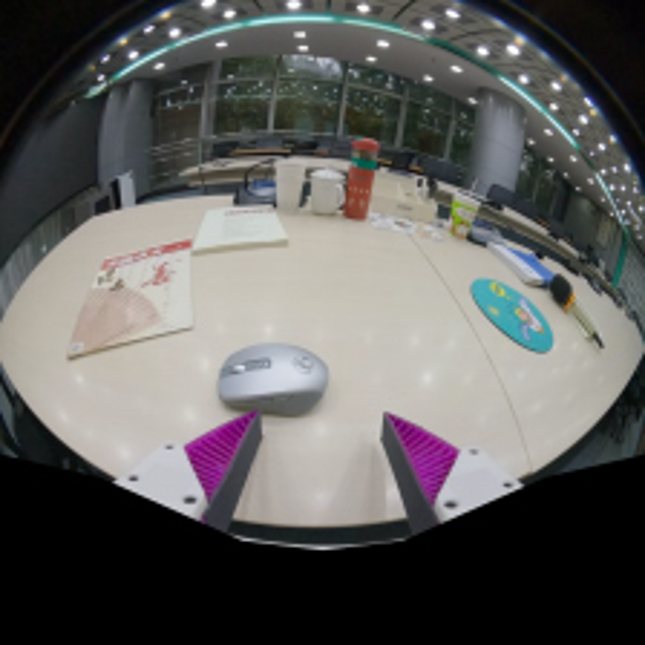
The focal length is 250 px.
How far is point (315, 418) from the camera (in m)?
0.21
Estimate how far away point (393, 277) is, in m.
0.41
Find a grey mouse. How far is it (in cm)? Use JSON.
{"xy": [280, 378], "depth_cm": 19.8}
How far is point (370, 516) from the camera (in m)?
0.14
